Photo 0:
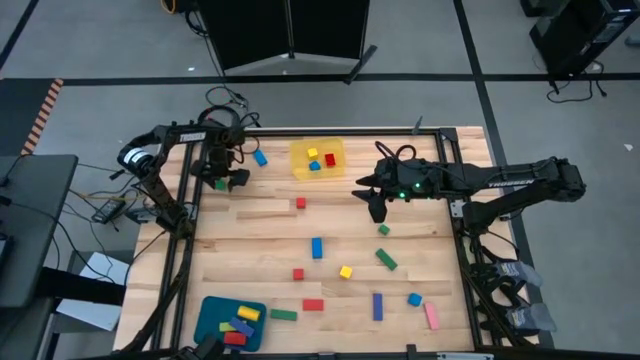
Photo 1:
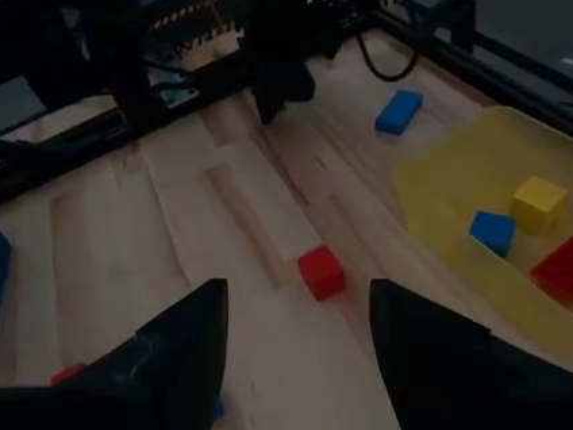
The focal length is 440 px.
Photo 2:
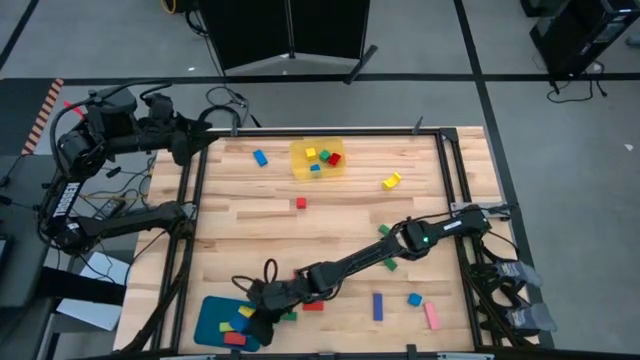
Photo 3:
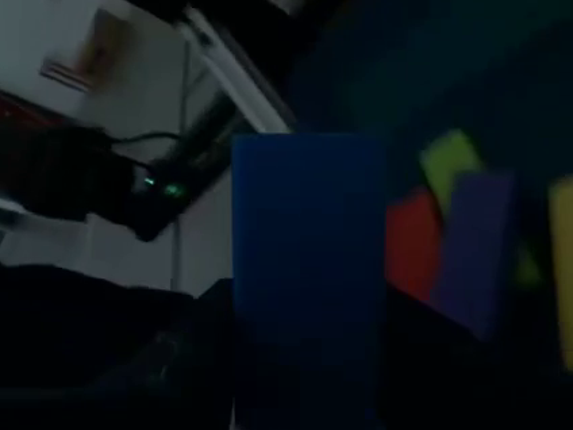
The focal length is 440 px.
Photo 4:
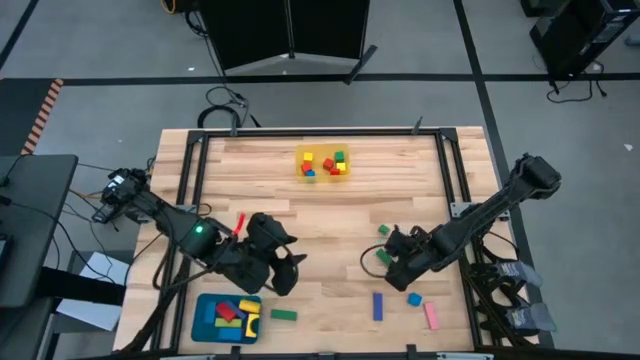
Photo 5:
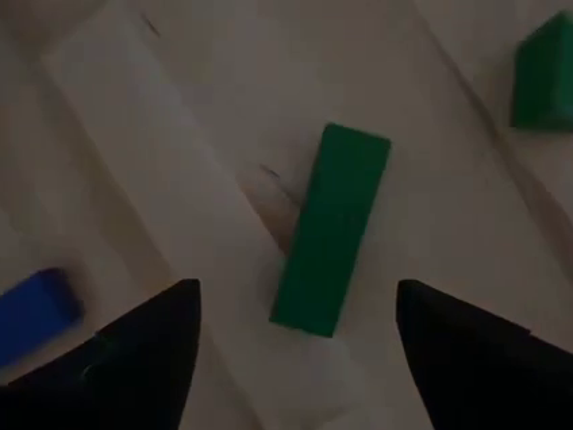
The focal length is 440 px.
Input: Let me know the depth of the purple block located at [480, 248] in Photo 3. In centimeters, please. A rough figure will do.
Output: 16
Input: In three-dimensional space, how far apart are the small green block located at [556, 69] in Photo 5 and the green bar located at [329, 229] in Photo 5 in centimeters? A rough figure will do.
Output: 9
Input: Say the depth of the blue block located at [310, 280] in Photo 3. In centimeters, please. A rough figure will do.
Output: 9
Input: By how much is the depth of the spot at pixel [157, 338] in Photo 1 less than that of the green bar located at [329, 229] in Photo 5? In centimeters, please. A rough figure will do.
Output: 9
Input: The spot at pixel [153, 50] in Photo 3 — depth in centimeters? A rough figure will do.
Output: 349
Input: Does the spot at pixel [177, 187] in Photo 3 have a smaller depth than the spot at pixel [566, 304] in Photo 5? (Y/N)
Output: N
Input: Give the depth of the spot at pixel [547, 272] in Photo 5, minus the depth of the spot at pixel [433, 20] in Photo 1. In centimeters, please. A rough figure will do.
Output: -41
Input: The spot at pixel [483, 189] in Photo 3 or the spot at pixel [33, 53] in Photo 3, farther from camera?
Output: spot at pixel [33, 53] in Photo 3
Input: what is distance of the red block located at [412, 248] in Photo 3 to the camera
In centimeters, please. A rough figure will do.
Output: 20
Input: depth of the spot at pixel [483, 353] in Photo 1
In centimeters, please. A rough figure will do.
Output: 7
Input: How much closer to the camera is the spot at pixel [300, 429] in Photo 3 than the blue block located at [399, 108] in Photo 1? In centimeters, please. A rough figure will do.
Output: 42
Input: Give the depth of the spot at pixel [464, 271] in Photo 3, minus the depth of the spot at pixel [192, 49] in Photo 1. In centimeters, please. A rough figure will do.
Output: -57
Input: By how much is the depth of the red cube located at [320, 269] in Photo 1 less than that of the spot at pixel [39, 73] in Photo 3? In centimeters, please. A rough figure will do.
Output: 381
